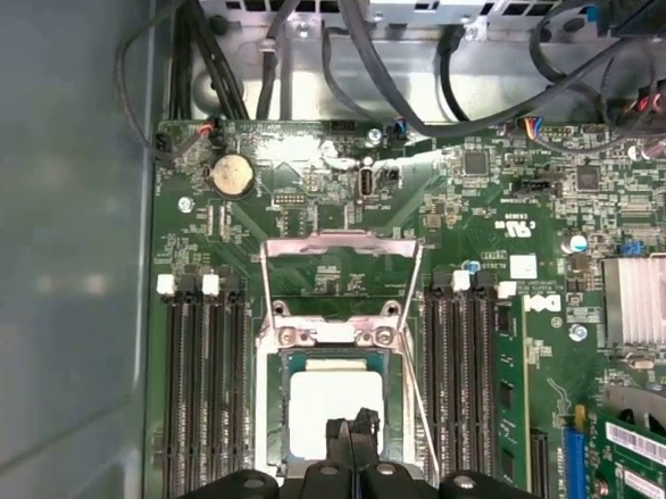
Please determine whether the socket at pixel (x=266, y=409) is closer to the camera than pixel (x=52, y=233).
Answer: nope
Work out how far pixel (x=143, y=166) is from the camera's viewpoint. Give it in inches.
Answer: approximately 8.6 in
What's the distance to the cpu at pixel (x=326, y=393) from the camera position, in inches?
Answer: approximately 8.3 in
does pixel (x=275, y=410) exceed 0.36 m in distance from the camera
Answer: nope
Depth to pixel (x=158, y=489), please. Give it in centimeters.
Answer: approximately 20.9 cm
